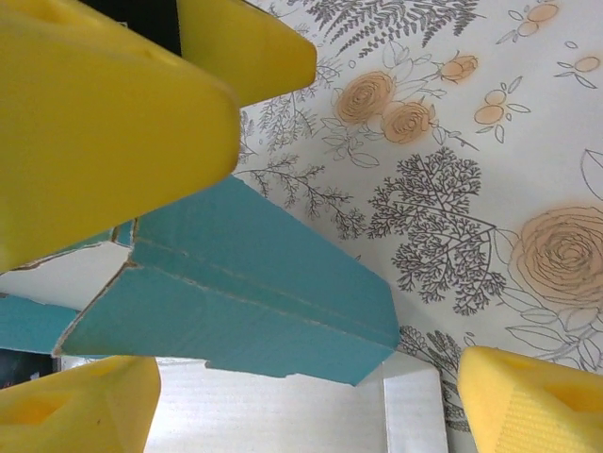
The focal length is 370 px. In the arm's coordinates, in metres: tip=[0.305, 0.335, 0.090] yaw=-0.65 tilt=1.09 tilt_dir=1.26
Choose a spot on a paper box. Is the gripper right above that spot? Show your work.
Paper box: at (245, 283)
Going straight down, the gripper lands at: (308, 366)
Gap right in the picture ~ -0.007 m
Gap up in the picture ~ 0.019 m
Picture right, in the arm's axes = (cos(yaw), sin(yaw)) = (cos(-0.65), sin(-0.65)) = (0.796, -0.605)
Picture up, in the arm's axes = (-sin(yaw), cos(yaw)) = (0.605, 0.796)
Move = gap right * picture right + gap up * picture up = -0.007 * (0.796, -0.605) + 0.019 * (0.605, 0.796) = (0.006, 0.019) m
New position = tip + move = (0.305, 0.335) + (0.006, 0.019) = (0.311, 0.354) m
Length of the move = sqrt(0.006**2 + 0.019**2) = 0.01992 m
Lined up (within 0.02 m)? 0.01992 < 0.02, so yes
